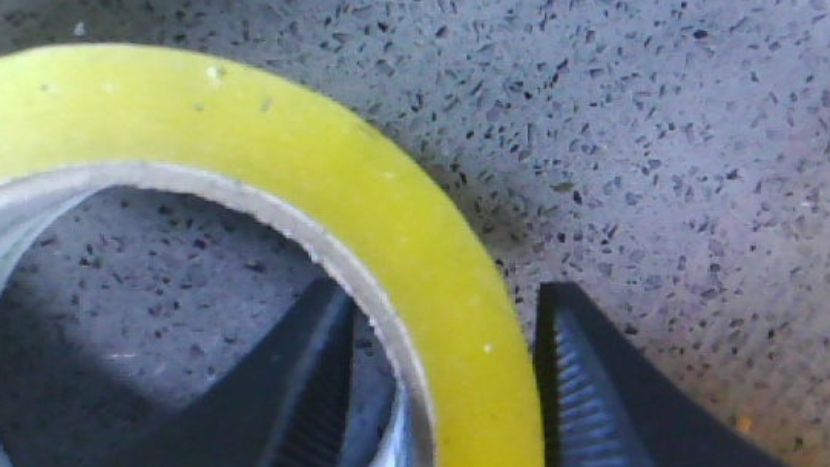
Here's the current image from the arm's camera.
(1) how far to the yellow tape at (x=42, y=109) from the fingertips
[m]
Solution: 0.068 metres.
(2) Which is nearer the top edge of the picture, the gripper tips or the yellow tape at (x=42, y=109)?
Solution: The yellow tape at (x=42, y=109).
